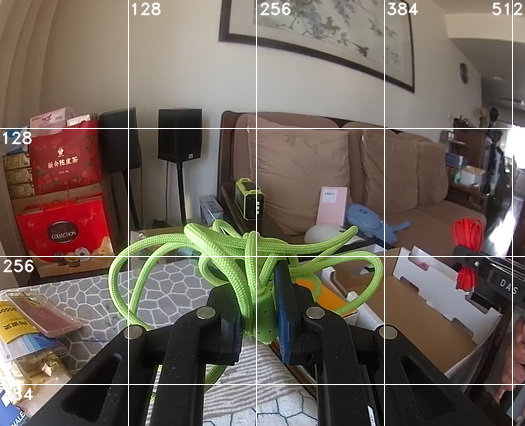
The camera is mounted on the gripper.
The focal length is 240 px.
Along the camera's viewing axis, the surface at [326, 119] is 120.6 cm out.
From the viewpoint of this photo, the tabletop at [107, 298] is 32.5 cm away.
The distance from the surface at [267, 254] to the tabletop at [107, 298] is 36.0 cm.
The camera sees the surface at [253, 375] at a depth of 23.6 cm.
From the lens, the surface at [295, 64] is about 115.9 cm away.
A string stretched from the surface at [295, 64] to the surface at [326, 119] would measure 37.3 cm.
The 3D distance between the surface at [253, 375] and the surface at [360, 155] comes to 126.6 cm.
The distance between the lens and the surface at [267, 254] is 11.5 cm.
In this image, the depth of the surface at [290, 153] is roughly 100.4 cm.
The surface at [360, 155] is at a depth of 124.2 cm.
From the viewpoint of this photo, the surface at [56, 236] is 53.4 cm away.
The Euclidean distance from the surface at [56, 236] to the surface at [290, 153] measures 96.0 cm.
